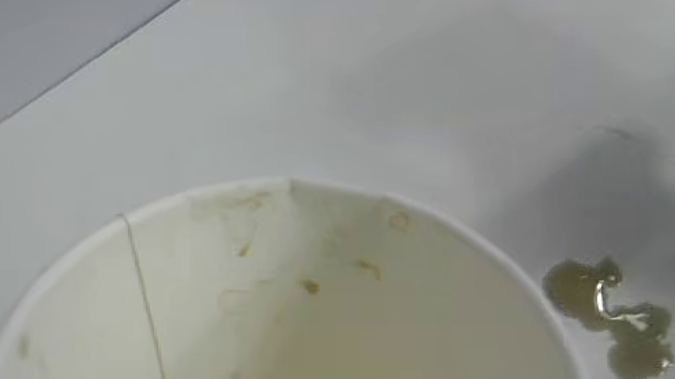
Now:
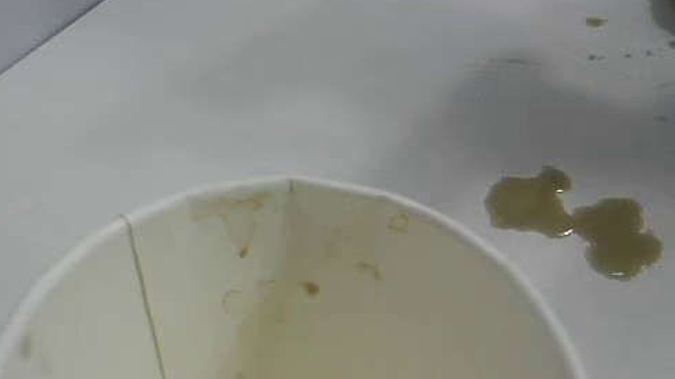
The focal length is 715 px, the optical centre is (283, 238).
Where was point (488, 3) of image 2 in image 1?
[616, 52]
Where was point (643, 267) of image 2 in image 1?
[650, 376]
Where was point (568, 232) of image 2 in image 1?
[603, 327]
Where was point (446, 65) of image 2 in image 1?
[554, 121]
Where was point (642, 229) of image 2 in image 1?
[663, 339]
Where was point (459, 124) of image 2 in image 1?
[546, 192]
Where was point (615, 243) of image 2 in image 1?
[637, 348]
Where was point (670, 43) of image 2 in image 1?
out of view
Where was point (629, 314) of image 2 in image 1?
out of view
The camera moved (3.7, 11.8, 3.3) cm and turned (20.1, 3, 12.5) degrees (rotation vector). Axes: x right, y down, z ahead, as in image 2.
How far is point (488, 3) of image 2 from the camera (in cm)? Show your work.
Match in image 1: (616, 52)
Lens distortion: small
With the camera's turn undone = (616, 52) rotated by (-20.1, -3, -12.5) degrees = (540, 247)
Parallax in y = 247 − 3 = 244 px
Pixels from centre = 247 − 238 = 9 px
Depth = (focal length × move down − pixels from centre × move ahead) / parallax = (715 × 11.8 − 9 × 3.3) / 244 = (8437 − 29.7) / 244 = 8407.3 / 244 = 34.5 cm
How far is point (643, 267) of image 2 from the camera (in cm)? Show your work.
Match in image 1: (650, 376)
Lens distortion: small
With the camera's turn undone = (650, 376) rotated by (-20.1, -3, -12.5) degrees = (695, 564)
Parallax in y = 564 − 267 = 297 px
Pixels from centre = 564 − 238 = 326 px
Depth = (focal length × move down − pixels from centre × move ahead) / parallax = (715 × 11.8 − 326 × 3.3) / 297 = (8437 − 1075.8) / 297 = 7361.2 / 297 = 24.8 cm
